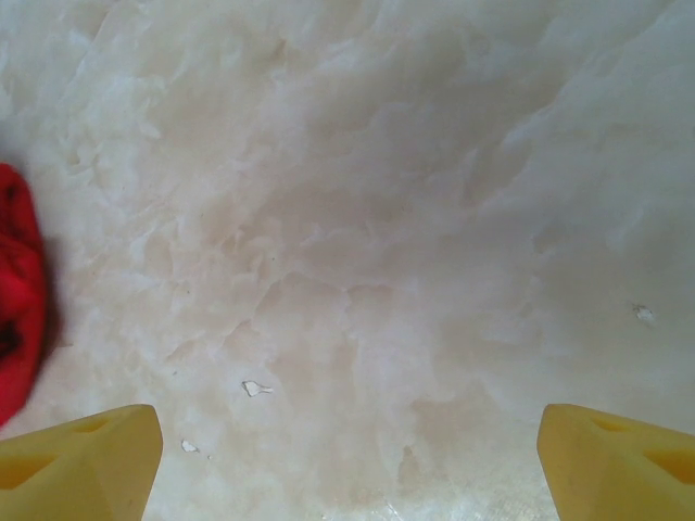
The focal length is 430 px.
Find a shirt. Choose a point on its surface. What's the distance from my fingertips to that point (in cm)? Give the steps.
Where the fingertips would meet: at (350, 426), depth ≈ 9.3 cm
Shirt: at (16, 293), depth ≈ 24.3 cm
Forward = object depth - fingertip depth = 24.3 - 9.3 = 15.0 cm
Right of the fingertips ≈ -19.1 cm
Down from the fingertips ≈ -1.9 cm
Straight-line distance = √(forward² + right² + down²) = √(15.0² + (-19.1)² + (-1.9)²) = 24.4 cm
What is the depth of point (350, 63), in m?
0.177
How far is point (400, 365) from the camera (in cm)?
16.2
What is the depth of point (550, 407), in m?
0.091
